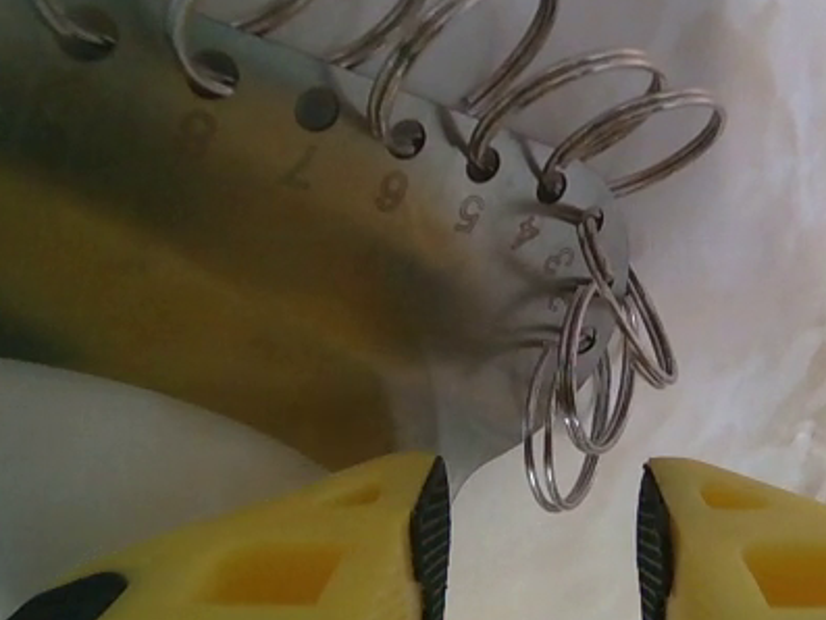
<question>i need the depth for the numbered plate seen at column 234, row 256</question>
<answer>7.8 cm</answer>
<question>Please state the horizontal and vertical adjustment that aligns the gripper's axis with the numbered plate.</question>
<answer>left: 3.0 cm, then up: 3.3 cm</answer>
